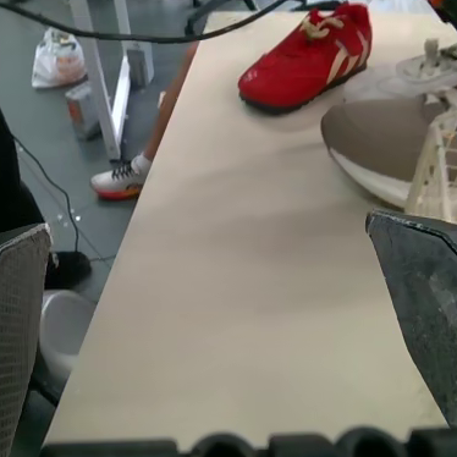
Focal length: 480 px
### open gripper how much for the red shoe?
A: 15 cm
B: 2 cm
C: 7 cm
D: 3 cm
C

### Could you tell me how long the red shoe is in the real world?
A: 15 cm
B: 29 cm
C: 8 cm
A

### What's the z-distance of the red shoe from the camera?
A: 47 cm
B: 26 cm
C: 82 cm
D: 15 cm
A

